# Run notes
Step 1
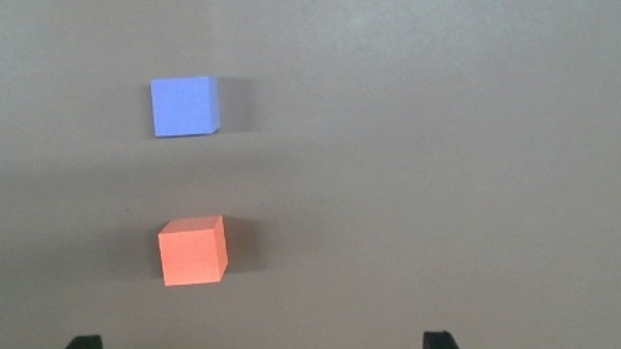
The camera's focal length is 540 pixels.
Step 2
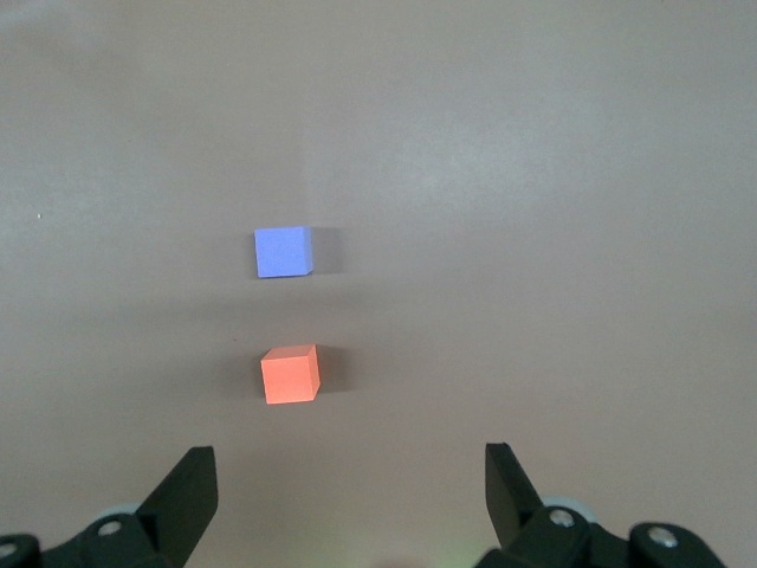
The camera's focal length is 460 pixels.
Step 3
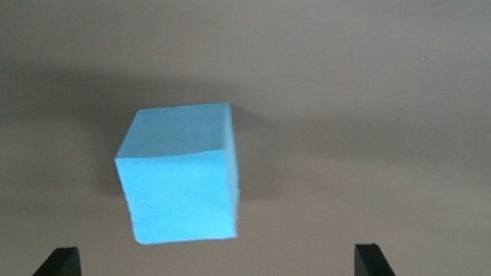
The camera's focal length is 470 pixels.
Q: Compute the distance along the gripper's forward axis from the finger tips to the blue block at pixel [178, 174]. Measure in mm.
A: 80 mm.
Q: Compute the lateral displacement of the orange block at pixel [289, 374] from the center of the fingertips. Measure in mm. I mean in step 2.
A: Left: 104 mm.
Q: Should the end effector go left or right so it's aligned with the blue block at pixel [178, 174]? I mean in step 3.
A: Left.
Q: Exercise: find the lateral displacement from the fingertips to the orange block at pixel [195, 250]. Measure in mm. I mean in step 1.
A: Left: 101 mm.
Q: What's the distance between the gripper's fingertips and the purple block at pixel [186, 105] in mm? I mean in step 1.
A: 432 mm.
